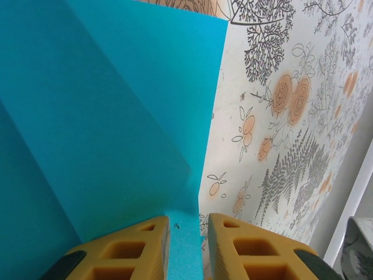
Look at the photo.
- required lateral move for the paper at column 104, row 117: left
